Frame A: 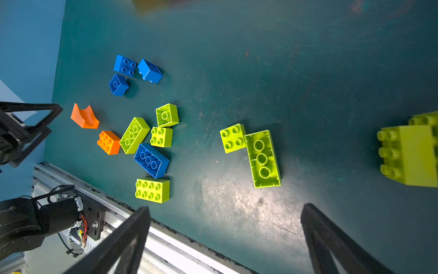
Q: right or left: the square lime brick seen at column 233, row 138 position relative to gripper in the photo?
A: right
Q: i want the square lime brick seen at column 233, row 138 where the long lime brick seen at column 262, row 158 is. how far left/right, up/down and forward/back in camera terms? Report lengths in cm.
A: right by 3.7, down by 2.4, back by 1.6
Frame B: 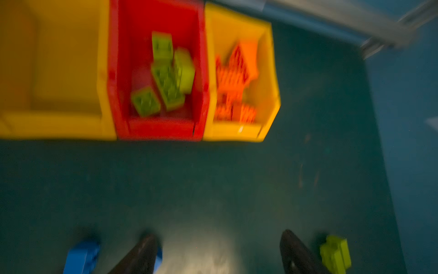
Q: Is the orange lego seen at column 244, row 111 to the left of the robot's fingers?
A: No.
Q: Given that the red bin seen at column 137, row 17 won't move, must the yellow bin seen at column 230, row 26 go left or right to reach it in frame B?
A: left
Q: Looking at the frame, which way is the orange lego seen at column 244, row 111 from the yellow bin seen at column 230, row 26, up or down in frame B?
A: down
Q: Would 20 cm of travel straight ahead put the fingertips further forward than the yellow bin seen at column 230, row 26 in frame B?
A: No.
